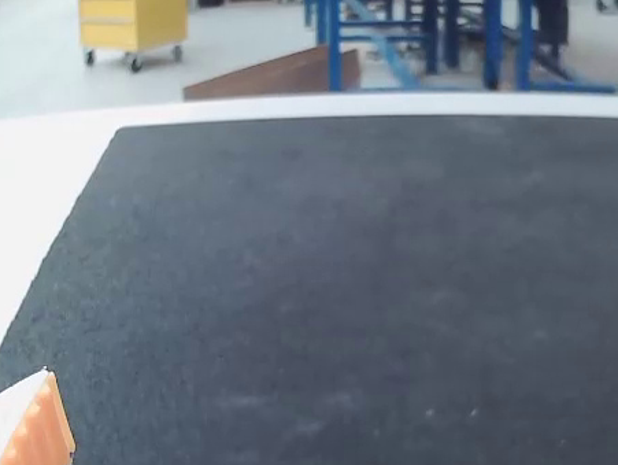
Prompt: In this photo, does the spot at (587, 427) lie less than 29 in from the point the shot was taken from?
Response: yes

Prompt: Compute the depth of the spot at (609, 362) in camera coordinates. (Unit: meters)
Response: 0.462 m

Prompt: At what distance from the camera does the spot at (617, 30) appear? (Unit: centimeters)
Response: 603.6 cm

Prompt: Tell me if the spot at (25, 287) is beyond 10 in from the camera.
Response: yes

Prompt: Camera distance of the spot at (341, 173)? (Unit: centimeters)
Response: 78.3 cm

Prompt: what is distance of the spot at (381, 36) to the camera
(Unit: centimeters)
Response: 454.8 cm

